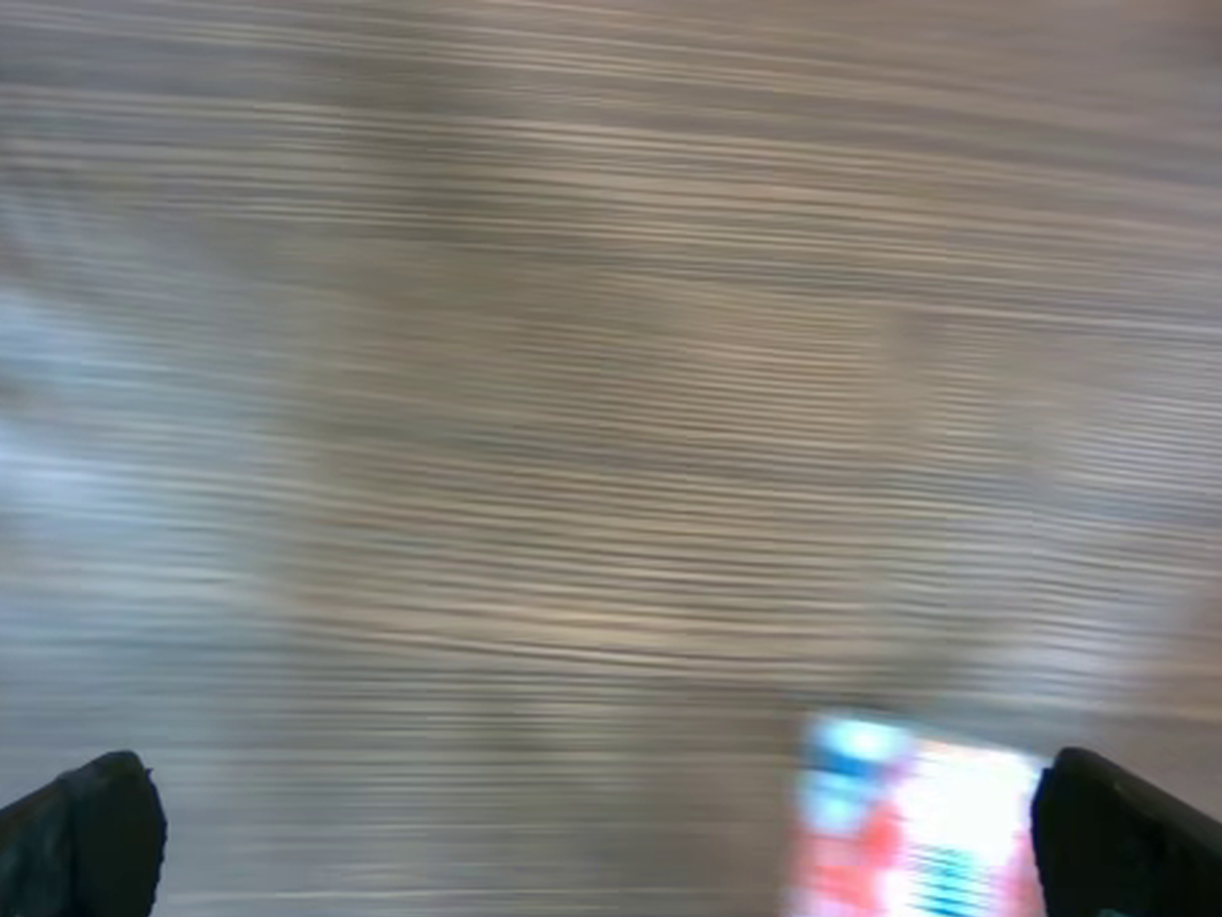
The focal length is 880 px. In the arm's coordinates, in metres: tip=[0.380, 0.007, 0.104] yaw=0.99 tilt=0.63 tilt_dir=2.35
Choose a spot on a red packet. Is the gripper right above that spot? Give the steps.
Red packet: pixel (915, 888)
Going straight down, the gripper lands at: (524, 706)
Gap right in the image ≈ 0.071 m
Gap up in the image ≈ -0.030 m
Image right, in the arm's axes = (cos(yaw), sin(yaw)) = (cos(0.99), sin(0.99)) = (0.549, 0.836)
Image up, in the arm's axes = (-sin(yaw), cos(yaw)) = (-0.836, 0.549)
Move = gap right × image right + gap up × image up = 0.071 × (0.549, 0.836) + (-0.030) × (-0.836, 0.549) = (0.064, 0.043) m
Target = tip + move = (0.380, 0.007) + (0.064, 0.043) = (0.444, 0.050) m
Length of the move = √(0.064² + 0.043²) = 0.077 m
Lined up (within 0.02 m)? 0.077 ≥ 0.02, so no
